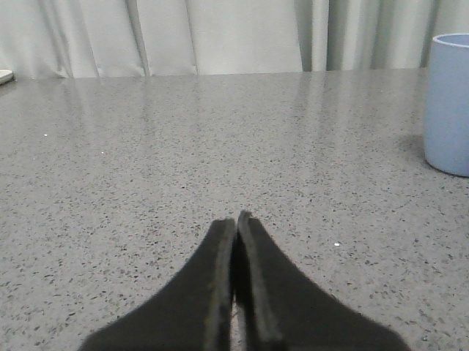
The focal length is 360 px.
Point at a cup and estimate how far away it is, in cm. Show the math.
Location: (448, 104)
Edges: (446, 34), (446, 172)
Span in pixels = 172 - 34 = 138 px
True span ~ 11.4 cm
Distance = focal length * true span / span in pixels = 360 * 11.4 / 138 = 29.7 cm
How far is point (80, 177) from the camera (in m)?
0.321
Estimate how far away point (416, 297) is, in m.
0.188
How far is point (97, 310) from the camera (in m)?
0.188
